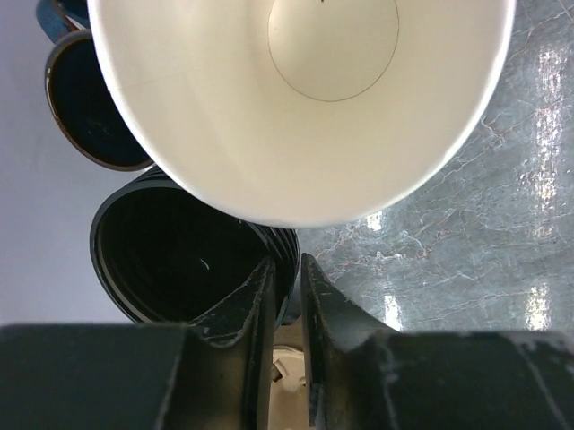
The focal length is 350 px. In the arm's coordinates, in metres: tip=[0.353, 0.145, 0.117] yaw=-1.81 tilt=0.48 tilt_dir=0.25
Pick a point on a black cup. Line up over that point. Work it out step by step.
Black cup: at (170, 254)
Where the gripper would land: (326, 176)
Error right in the picture ≈ -0.065 m
Error up in the picture ≈ -0.015 m
Picture right, in the arm's axes = (cos(yaw), sin(yaw)) = (cos(-1.81), sin(-1.81)) = (-0.237, -0.972)
Picture up, in the arm's axes = (-sin(yaw), cos(yaw)) = (0.972, -0.237)
Move = error right · picture right + error up · picture up = -0.065 · (-0.237, -0.972) + (-0.015) · (0.972, -0.237) = (0.001, 0.067) m
Goal = tip + move = (0.353, 0.145) + (0.001, 0.067) = (0.354, 0.212) m
Length of the move = √(0.001² + 0.067²) = 0.067 m
Lined up before the move (within 0.02 m)? 0.067 ≥ 0.02, so no
